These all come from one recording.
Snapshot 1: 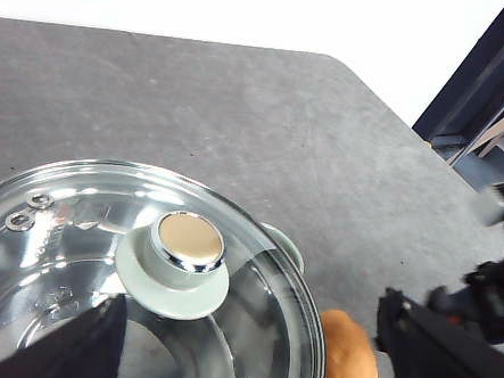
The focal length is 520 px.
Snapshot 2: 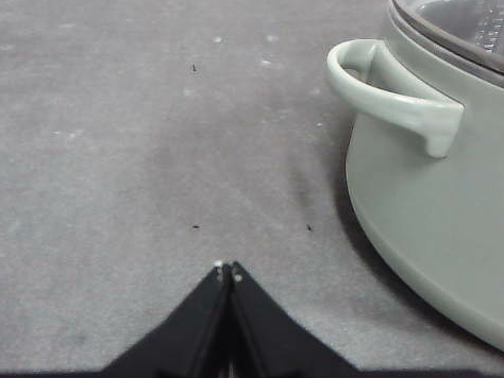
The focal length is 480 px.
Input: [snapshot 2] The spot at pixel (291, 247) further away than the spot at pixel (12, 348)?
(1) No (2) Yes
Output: (2) Yes
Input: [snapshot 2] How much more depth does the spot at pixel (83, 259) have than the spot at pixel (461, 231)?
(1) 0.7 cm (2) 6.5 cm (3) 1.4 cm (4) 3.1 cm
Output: (2) 6.5 cm
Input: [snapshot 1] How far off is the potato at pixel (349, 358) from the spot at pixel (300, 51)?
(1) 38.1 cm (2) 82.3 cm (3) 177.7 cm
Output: (2) 82.3 cm
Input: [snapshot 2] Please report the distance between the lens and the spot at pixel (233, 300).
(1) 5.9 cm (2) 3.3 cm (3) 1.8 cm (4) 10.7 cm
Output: (4) 10.7 cm
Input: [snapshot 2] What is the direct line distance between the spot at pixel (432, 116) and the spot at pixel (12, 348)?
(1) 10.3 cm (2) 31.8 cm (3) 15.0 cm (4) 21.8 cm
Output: (4) 21.8 cm
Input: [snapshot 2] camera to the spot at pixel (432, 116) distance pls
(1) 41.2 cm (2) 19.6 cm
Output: (2) 19.6 cm
